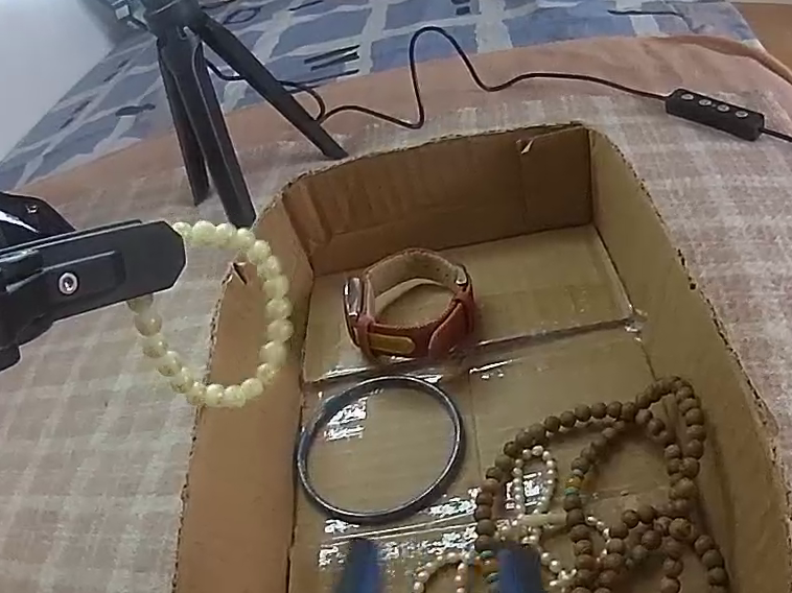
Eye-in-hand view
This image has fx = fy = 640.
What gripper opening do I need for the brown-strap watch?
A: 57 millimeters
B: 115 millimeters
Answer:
A
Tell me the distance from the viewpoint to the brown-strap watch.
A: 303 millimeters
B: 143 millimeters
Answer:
A
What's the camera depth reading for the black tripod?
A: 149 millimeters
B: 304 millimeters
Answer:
B
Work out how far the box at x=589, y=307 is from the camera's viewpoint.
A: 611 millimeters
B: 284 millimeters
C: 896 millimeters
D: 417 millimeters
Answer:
B
